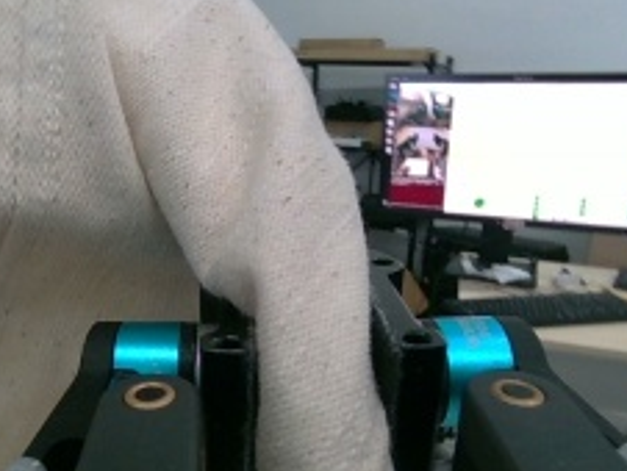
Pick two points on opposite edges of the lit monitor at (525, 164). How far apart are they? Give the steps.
Real span ~ 34.1 cm
Edges: (525, 76), (525, 220)
Apparent span = 220 - 76 = 144 px
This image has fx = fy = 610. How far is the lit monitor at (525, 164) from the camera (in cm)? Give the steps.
Depth = focal length * real span / apparent span = 610 * 34.1 / 144 = 144.5 cm
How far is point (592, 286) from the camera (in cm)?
144.9
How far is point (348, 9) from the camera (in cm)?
287.2
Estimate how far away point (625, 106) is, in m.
1.327
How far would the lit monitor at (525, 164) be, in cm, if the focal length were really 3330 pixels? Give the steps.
Depth = focal length * real span / apparent span = 3330 * 34.1 / 144 = 788.6 cm
